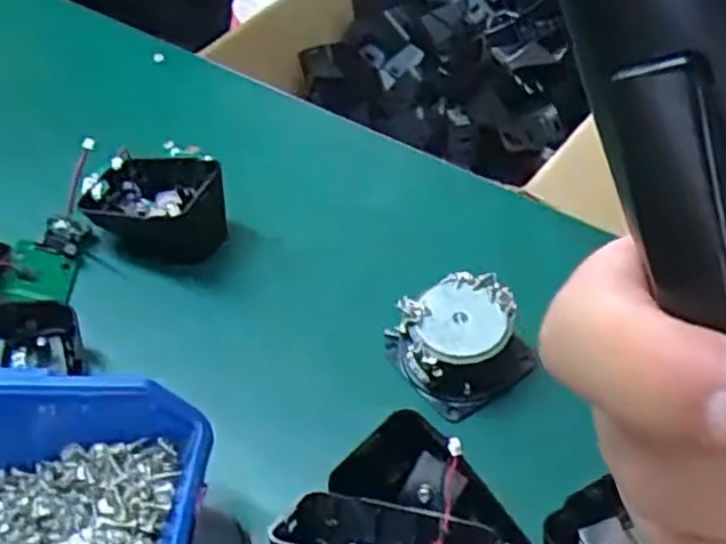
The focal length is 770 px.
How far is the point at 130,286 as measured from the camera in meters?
0.390

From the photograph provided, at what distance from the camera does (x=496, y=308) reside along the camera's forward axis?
1.063 ft

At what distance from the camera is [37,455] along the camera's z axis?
0.961 ft

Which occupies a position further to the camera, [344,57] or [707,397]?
[344,57]

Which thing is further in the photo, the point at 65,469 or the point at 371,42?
the point at 371,42

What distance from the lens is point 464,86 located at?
800 mm

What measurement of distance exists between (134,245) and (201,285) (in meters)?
0.042

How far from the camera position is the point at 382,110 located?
0.840 m

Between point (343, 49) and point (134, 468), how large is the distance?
0.690m

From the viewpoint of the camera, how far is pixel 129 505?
270 mm

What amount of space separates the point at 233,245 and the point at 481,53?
19.15 inches

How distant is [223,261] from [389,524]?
0.173 metres

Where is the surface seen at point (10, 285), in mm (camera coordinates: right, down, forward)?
(-164, 6, 370)

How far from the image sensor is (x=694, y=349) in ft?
0.352

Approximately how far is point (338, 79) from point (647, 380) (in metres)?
0.792

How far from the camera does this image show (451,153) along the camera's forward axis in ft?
2.621

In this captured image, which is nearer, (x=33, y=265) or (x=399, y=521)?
(x=399, y=521)

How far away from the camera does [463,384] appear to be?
1.060 feet

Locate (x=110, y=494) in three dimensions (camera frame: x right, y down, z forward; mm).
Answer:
(-88, 77, 274)

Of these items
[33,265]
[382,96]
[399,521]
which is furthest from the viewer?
[382,96]

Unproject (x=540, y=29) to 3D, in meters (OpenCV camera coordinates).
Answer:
(0.196, -0.269, 0.842)

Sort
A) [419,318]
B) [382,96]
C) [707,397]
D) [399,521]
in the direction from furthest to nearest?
[382,96] > [419,318] > [399,521] > [707,397]

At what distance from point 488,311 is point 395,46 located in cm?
60.1
